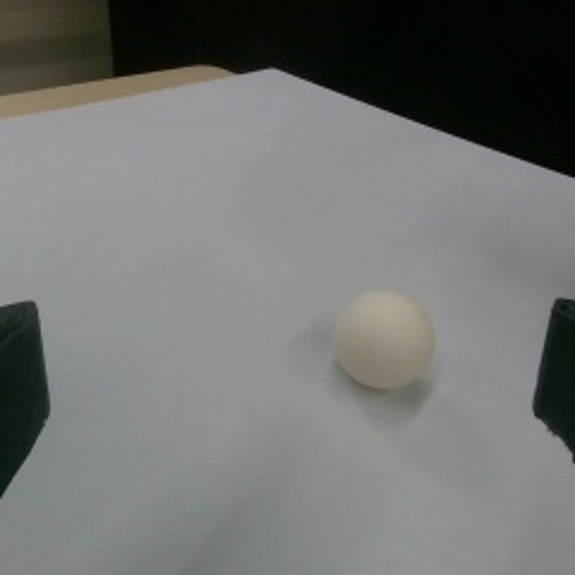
<question>I'd like to know the width of the white ball.
A) 5.3 cm
B) 3.7 cm</question>
<answer>B) 3.7 cm</answer>
<question>how far away is the white ball from the camera in this shot
A) 19.5 cm
B) 9.0 cm
C) 4.2 cm
D) 1.9 cm</question>
<answer>A) 19.5 cm</answer>
